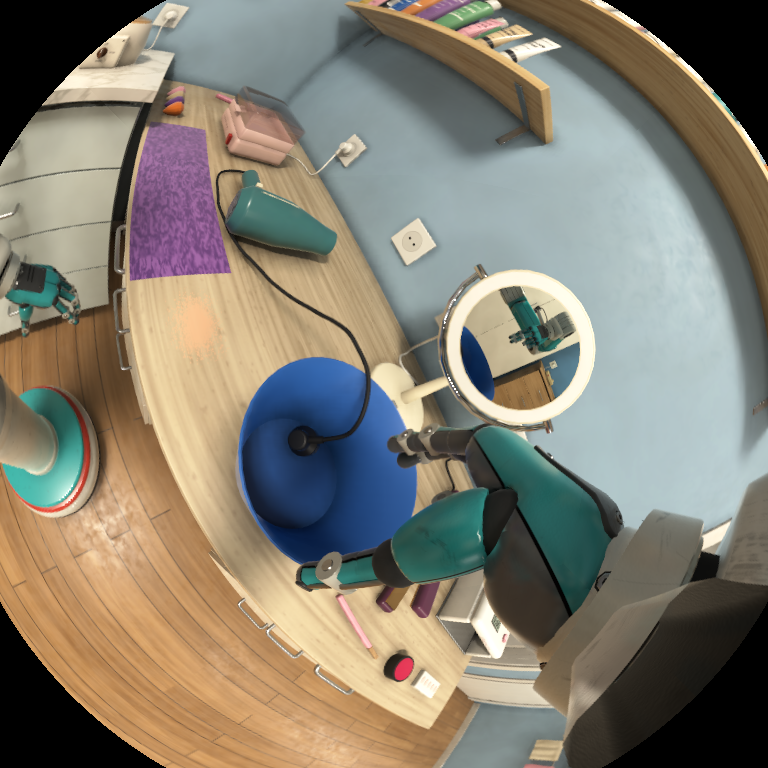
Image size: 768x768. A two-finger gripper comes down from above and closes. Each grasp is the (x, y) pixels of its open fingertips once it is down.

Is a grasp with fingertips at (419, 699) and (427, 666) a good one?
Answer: Yes

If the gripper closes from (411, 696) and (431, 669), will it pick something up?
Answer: Yes

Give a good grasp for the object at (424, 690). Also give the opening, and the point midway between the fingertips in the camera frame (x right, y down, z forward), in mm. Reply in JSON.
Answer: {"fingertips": [[415, 696], [431, 672]], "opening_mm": 61, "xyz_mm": [73, 547, 255]}

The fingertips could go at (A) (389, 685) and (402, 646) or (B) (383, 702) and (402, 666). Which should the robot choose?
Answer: A

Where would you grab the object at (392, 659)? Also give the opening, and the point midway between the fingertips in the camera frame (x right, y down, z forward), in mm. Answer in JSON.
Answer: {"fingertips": [[386, 683], [405, 649]], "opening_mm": 72, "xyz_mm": [19, 442, 246]}

